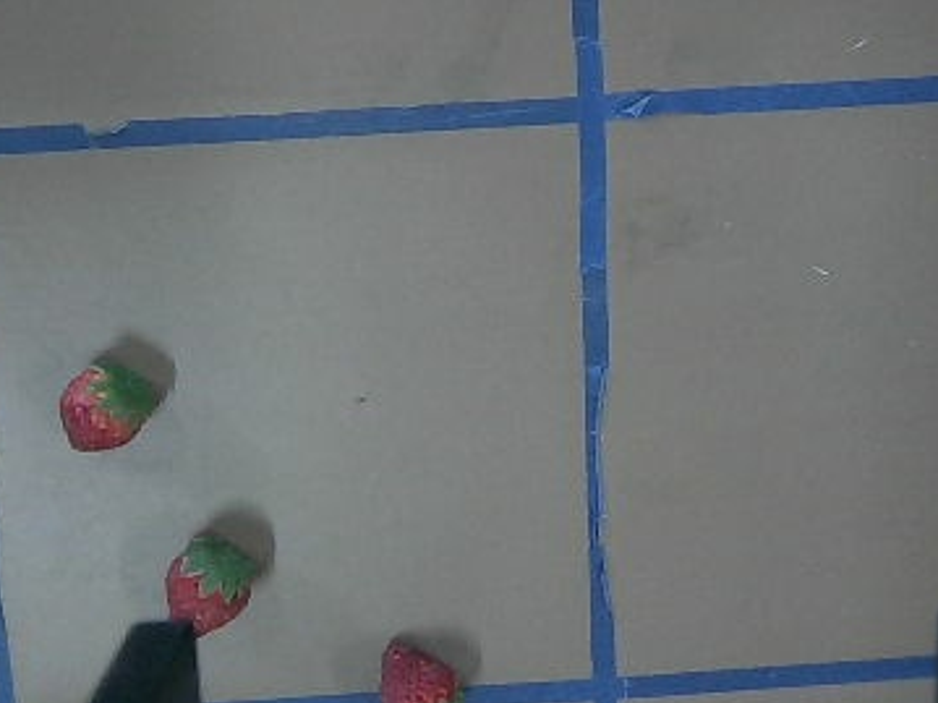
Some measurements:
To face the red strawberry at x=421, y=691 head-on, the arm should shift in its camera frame down.
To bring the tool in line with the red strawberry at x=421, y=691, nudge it left.
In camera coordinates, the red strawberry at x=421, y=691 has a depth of 0.463m.
